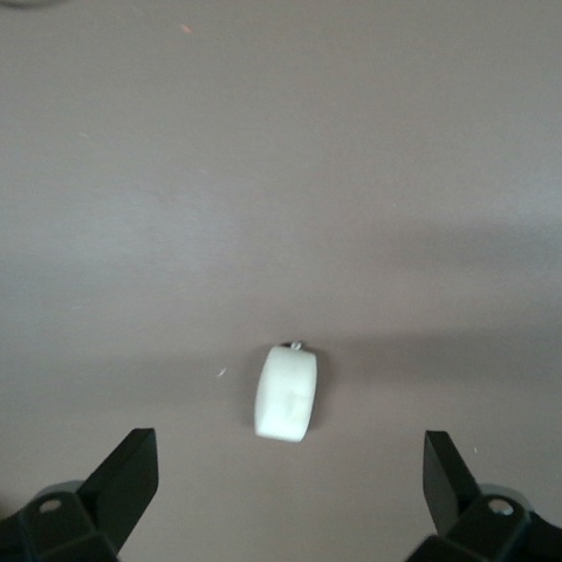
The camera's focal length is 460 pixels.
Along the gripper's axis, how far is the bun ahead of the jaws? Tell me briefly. Approximately 5.3 in.
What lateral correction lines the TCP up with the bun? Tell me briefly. Estimate: 0.4 in left.
